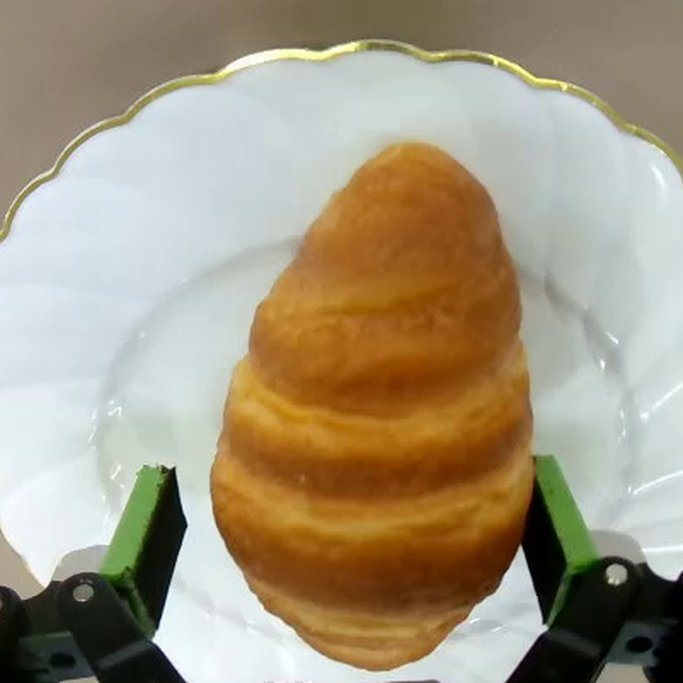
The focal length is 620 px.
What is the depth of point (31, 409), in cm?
14.5
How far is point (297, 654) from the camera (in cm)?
18.5
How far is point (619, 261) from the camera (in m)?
0.12
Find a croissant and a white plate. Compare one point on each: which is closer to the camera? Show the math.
Croissant: pixel (375, 407), depth ≈ 10.3 cm
White plate: pixel (80, 314), depth ≈ 13.2 cm
Comparison: 10.3 < 13.2
Answer: croissant
